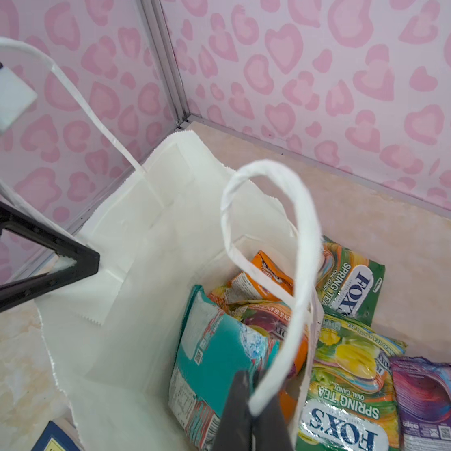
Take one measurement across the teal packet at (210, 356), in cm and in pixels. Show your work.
Actual span ~ 10.3 cm
Opposite edges: (173, 413), (236, 319)
Apparent span = sqrt((236 - 173)**2 + (413 - 319)**2) = 113 px
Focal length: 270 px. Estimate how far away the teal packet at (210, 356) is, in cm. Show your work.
Depth = focal length * actual span / apparent span = 270 * 10.3 / 113 = 24.6 cm
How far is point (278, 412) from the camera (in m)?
0.073
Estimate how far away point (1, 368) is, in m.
0.412
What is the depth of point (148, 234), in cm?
24.0
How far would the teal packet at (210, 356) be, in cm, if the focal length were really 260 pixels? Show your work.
Depth = focal length * actual span / apparent span = 260 * 10.3 / 113 = 23.7 cm
